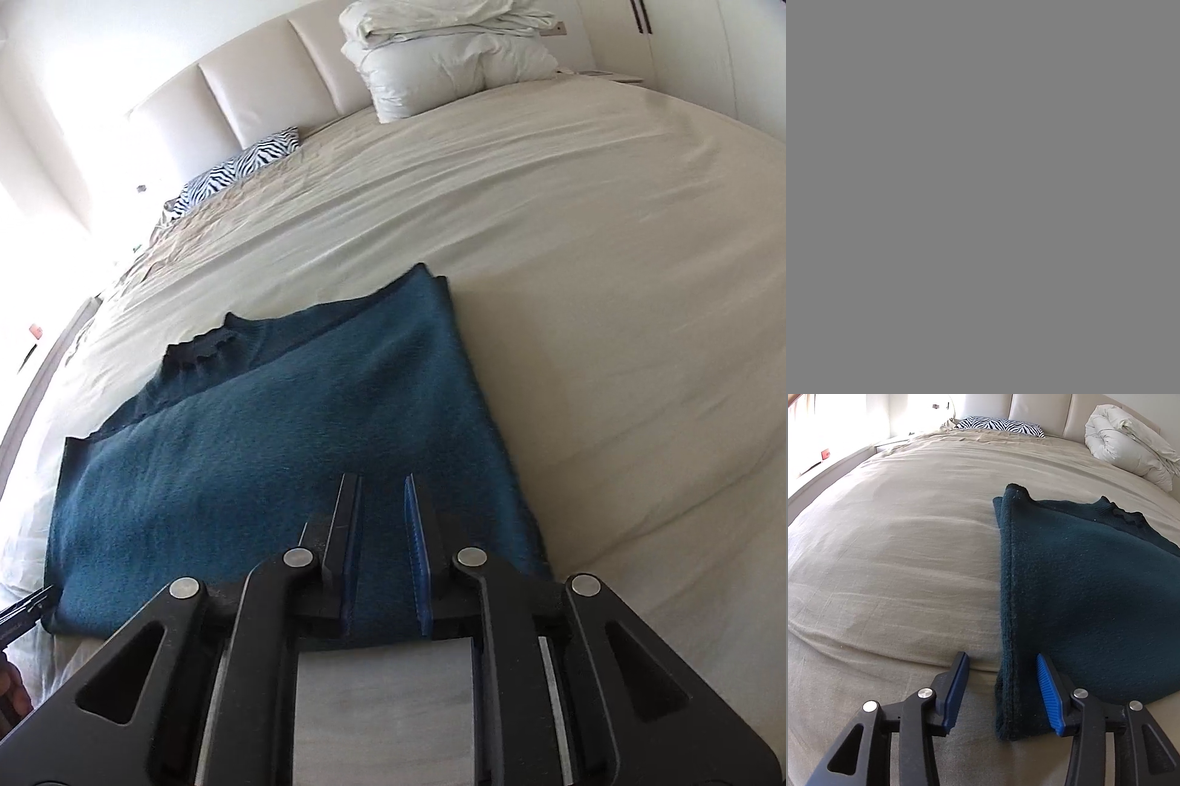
Pick the farther one: the beige bed at x=874, y=577 or the surface at x=1059, y=498. Use a full sentence. Answer: Depth comparison of the beige bed at x=874, y=577 and the surface at x=1059, y=498: the farther is the surface at x=1059, y=498.
Work out how far the surface at x=1005, y=464 is from the camera's viewpoint. [metres] Use a full sentence. Answer: From the lens, the surface at x=1005, y=464 is about 0.38 meters away.
Need depth of the dark teal sweater at x=1111, y=590 from the camera. [metres] Use a full sentence. Answer: The distance from the camera to the dark teal sweater at x=1111, y=590 is 0.14 meters.
how far apart the dark teal sweater at x=1111, y=590 and the beige bed at x=874, y=577
[metres] Use a full sentence. Answer: Measured in 3D, the distance from the dark teal sweater at x=1111, y=590 to the beige bed at x=874, y=577 is 0.20 meters.
depth from camera for the surface at x=1066, y=681
[metres] Use a full sentence. Answer: The range from the camera to the surface at x=1066, y=681 is 0.08 meters.
The surface at x=1042, y=544 vs the surface at x=929, y=479: is the first one nearer the camera? Answer: Yes.
What's the distance from my viewpoint to the surface at x=1093, y=573? [metres] Use a full sentence. Answer: From where the picture was taken, the surface at x=1093, y=573 is about 0.15 meters away.
Compute the norm of the vector from the surface at x=929, y=479 to the surface at x=1138, y=642. [metres] Use a full sentence. Answer: The Euclidean distance from the surface at x=929, y=479 to the surface at x=1138, y=642 measures 0.37 meters.
